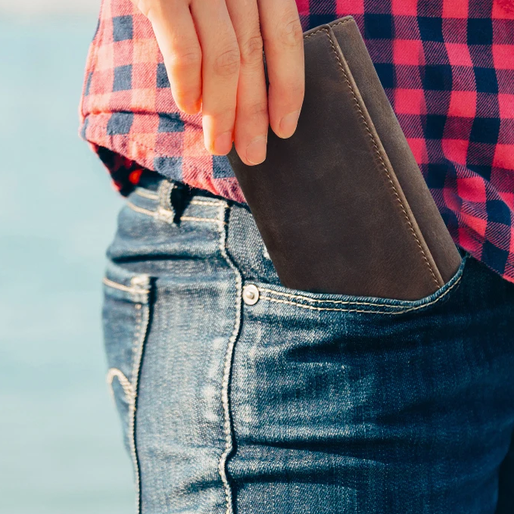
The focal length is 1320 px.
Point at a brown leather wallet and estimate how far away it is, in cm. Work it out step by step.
Location: (347, 187)
Endpoints: (310, 29), (373, 296)
Apparent size = √((373 − 310)² + (296 − 29)²) = 274 px
Actual size ≈ 15.2 cm
Distance from the camera = focal length × actual size / apparent size = 1320 × 15.2 / 274 = 73.2 cm
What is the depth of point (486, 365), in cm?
77.8
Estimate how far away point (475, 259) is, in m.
0.776
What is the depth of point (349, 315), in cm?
73.7
